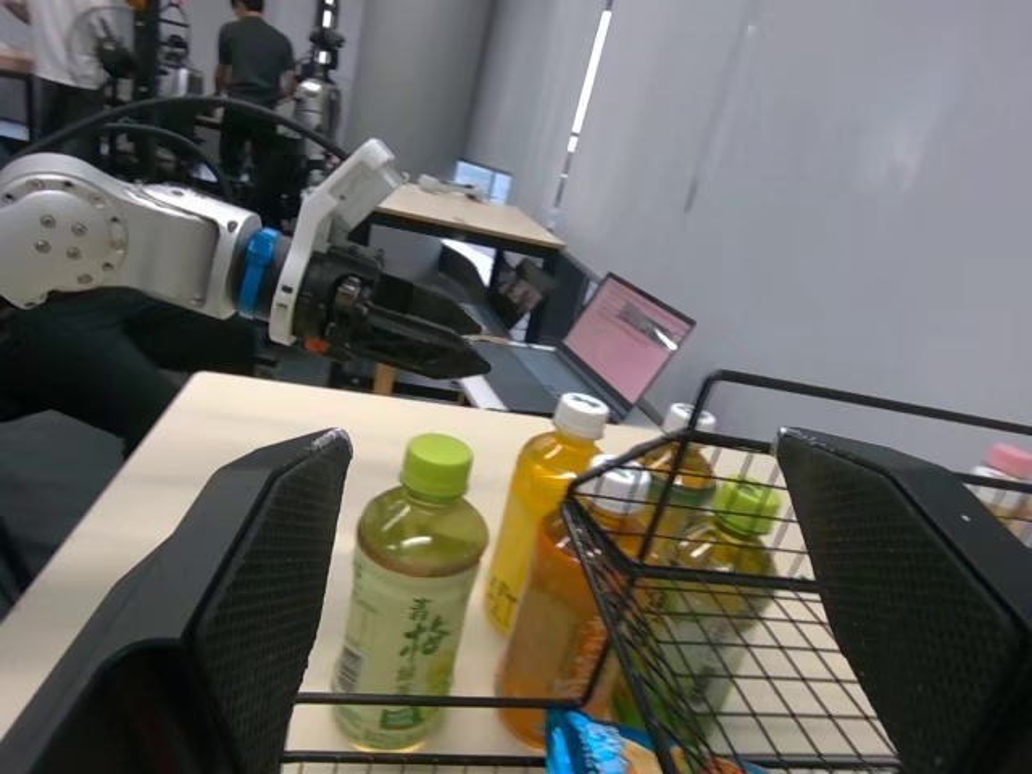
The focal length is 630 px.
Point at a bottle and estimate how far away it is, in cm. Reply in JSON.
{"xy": [553, 458], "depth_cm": 34.2}
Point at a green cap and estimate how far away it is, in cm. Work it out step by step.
Location: (439, 460)
Endpoints: (406, 458), (470, 472)
Apparent size = sqrt((470 - 406)**2 + (472 - 458)**2) = 66 px
Physical size ~ 3.1 cm
Depth = focal length * physical size / apparent size = 630 * 3.1 / 66 = 29.6 cm
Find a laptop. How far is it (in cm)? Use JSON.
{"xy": [624, 337], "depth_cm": 119.1}
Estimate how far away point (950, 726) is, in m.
0.06
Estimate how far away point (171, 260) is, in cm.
32.2
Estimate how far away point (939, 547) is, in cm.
6.6
